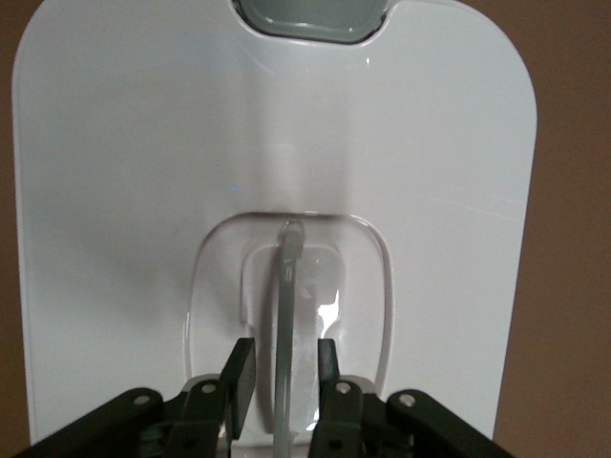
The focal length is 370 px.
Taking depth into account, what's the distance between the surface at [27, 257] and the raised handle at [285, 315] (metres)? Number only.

0.138

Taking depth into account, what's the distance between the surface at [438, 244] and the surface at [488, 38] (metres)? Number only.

0.119

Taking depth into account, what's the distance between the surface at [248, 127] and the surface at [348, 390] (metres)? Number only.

0.139

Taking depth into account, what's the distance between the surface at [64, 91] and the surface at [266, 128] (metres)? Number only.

0.100

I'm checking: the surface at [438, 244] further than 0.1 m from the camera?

yes

